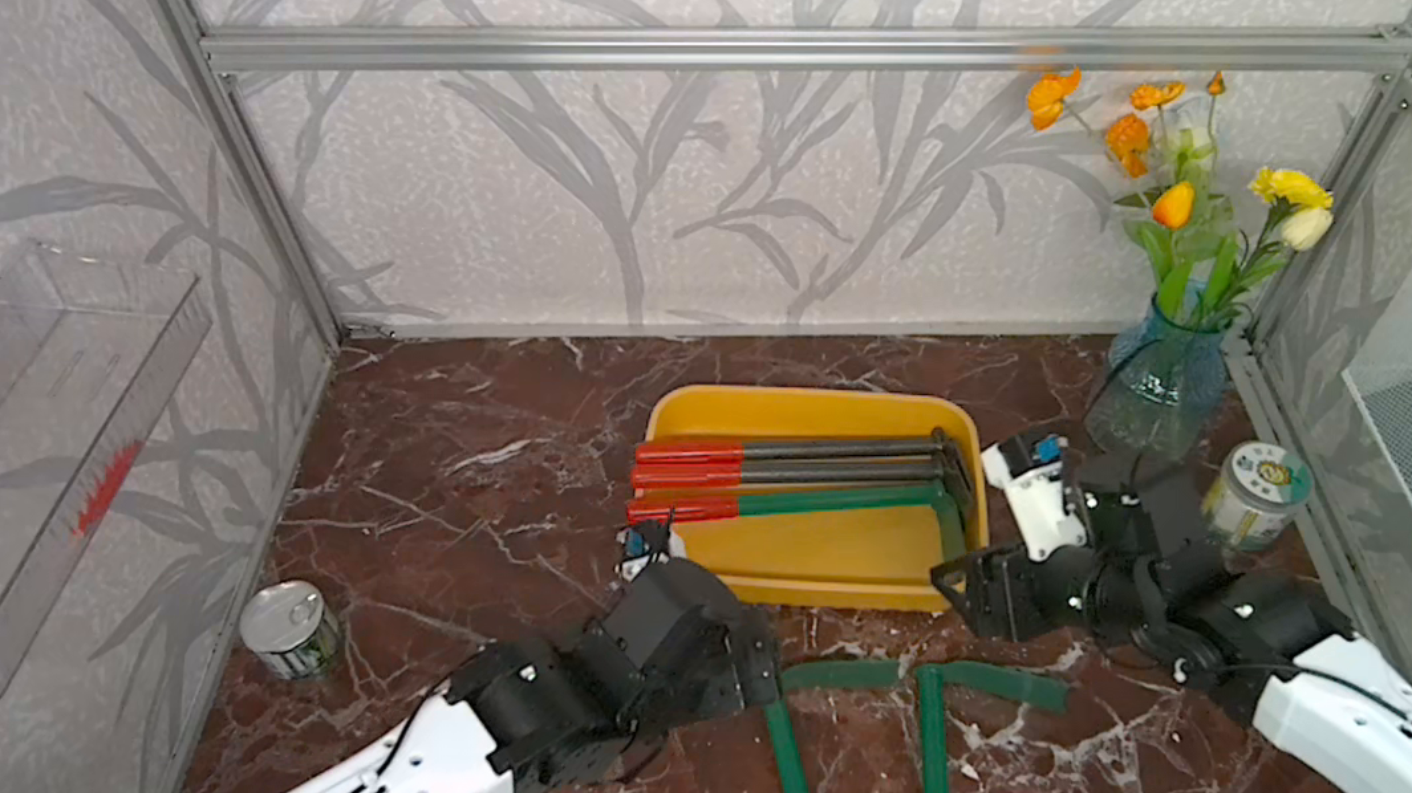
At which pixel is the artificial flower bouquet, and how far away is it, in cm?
(1204, 257), 96.6 cm
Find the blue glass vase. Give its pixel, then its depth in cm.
(1160, 387), 101.9 cm
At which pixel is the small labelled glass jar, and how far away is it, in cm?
(1252, 497), 97.6 cm
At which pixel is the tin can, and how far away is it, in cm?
(287, 623), 91.9 cm
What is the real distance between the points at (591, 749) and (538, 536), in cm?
53.5
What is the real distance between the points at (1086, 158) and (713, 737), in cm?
74.3
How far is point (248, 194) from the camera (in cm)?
106.7
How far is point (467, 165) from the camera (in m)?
1.09
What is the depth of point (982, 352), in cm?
121.8
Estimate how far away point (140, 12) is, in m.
0.90
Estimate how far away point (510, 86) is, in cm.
101.7
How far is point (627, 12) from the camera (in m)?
0.96
